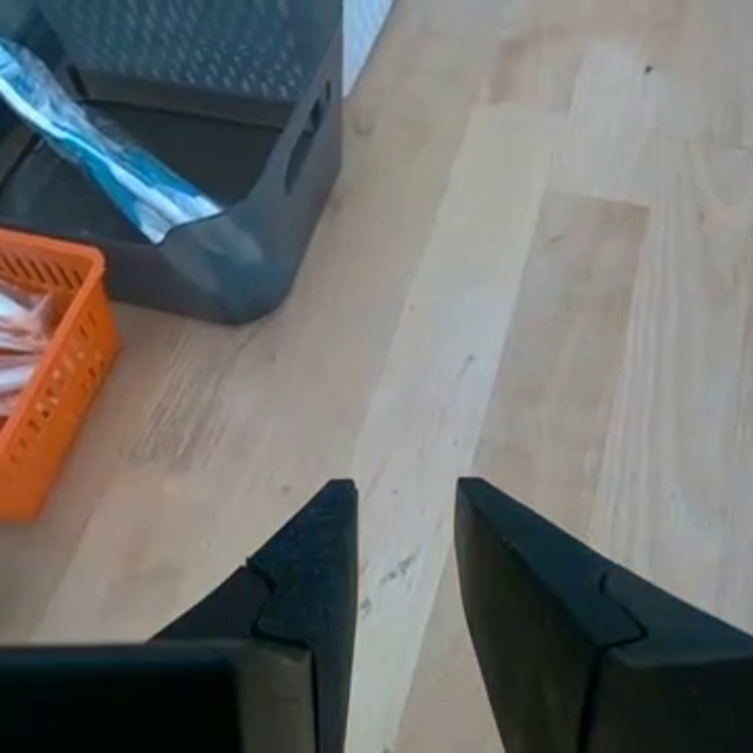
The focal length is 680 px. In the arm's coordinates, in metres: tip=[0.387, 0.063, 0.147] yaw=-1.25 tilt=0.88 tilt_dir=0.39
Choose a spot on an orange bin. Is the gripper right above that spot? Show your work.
Orange bin: at (32, 398)
Going straight down, the gripper lands at: (403, 651)
Error right in the image ≈ -0.128 m
Error up in the image ≈ 0.078 m
Image right, in the arm's axes = (cos(yaw), sin(yaw)) = (cos(-1.25), sin(-1.25)) = (0.315, -0.949)
Image up, in the arm's axes = (-sin(yaw), cos(yaw)) = (0.949, 0.315)
Move = error right × image right + error up × image up = -0.128 × (0.315, -0.949) + 0.078 × (0.949, 0.315) = (0.034, 0.146) m
Target = tip + move = (0.387, 0.063) + (0.034, 0.146) = (0.421, 0.209) m
Distance to move = √(0.034² + 0.146²) = 0.150 m
Lined up (within 0.02 m)? 0.150 ≥ 0.02, so no
